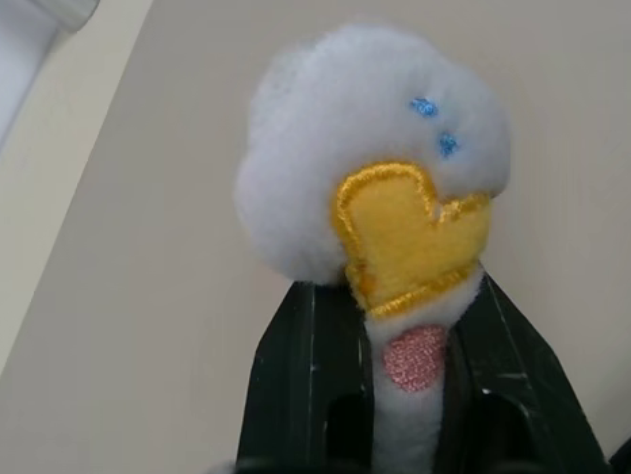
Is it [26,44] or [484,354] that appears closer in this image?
[484,354]

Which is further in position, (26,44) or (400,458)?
(26,44)

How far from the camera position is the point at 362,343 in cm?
6.7

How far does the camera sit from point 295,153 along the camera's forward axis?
2.69 inches

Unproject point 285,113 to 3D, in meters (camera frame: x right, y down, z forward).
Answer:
(-0.004, -0.016, 0.070)

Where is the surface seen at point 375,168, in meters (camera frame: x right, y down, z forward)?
(0.008, -0.009, 0.066)

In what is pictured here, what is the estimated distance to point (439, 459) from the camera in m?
0.070

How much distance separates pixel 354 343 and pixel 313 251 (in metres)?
0.013

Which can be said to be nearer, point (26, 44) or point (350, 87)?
point (350, 87)

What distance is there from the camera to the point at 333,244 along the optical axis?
6.9 centimetres

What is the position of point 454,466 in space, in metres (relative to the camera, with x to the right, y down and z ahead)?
(0.017, 0.029, 0.067)

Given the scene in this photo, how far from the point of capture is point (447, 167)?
0.223ft

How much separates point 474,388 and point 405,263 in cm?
1.7

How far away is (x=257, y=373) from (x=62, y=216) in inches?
14.18

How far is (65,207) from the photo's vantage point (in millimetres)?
383

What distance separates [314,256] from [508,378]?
0.028m

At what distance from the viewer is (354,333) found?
6.8 centimetres

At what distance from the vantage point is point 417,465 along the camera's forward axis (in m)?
0.072

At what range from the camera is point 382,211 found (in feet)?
0.217

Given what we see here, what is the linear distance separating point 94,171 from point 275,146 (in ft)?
1.122

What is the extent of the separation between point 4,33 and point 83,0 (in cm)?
9.4
